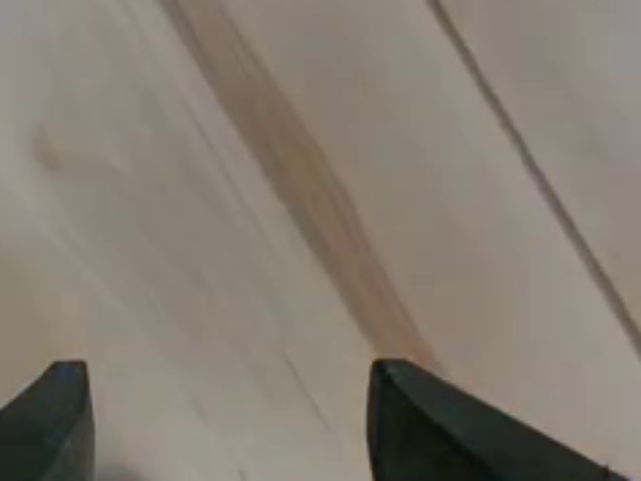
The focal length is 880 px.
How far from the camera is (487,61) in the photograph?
178 mm

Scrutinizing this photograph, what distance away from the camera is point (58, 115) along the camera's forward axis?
16.9cm

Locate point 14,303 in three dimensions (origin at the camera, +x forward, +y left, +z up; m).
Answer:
(0.170, 0.061, -0.012)

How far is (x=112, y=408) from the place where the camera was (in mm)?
174

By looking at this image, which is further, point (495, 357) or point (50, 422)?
point (495, 357)

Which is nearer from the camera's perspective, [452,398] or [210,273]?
[452,398]

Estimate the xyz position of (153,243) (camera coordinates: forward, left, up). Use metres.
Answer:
(0.173, 0.033, 0.000)

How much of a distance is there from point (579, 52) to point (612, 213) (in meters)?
0.031

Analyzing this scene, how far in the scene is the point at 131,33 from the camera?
0.557 feet

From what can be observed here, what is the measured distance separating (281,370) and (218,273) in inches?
0.91

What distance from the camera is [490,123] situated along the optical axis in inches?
7.05

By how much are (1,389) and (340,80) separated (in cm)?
9.1

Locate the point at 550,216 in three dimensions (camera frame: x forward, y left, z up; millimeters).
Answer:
(182, -43, 5)

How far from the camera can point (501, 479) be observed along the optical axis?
0.257 feet

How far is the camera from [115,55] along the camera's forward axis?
170 mm

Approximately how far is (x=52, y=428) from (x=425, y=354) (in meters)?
0.110

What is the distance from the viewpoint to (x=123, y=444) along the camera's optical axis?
17.5 centimetres

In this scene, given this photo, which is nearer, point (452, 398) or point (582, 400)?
point (452, 398)

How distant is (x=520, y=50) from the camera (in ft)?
0.587

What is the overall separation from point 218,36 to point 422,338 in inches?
2.81
